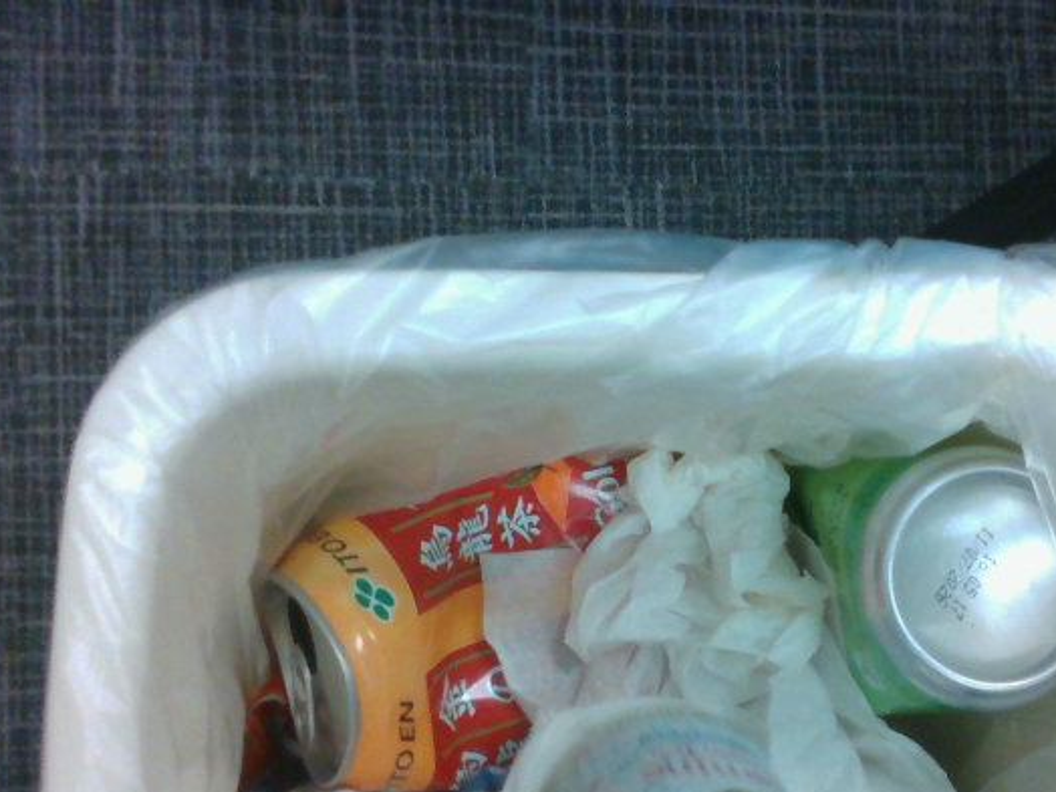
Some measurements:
In reality, the can at <958, 595> is 6.0 centimetres wide.
